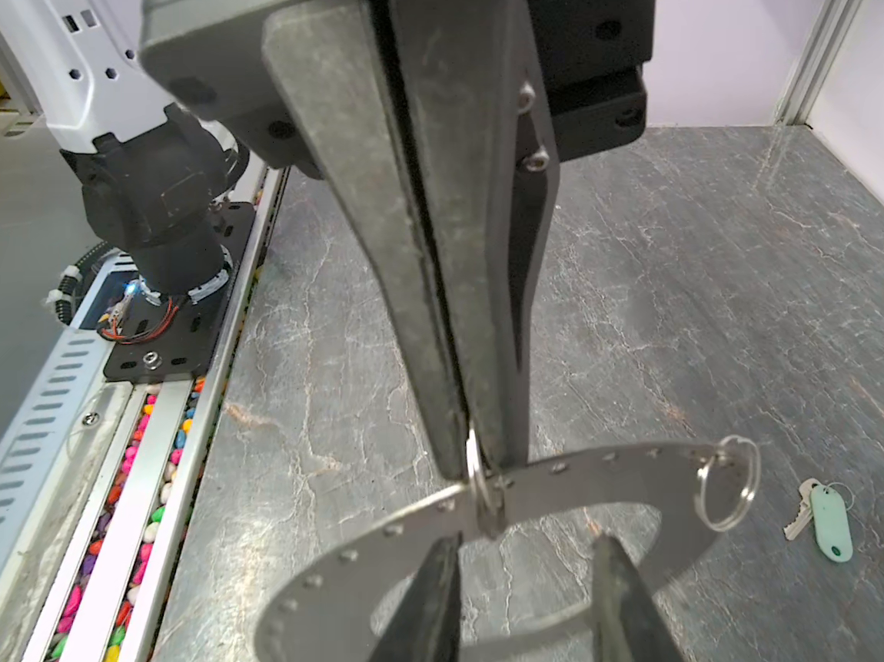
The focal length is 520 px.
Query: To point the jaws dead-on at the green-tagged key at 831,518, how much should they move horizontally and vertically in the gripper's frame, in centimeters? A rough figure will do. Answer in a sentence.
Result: You'd move 21 cm to the right and 21 cm down.
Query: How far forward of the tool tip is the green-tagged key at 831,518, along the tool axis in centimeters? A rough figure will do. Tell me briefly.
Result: Approximately 19 cm.
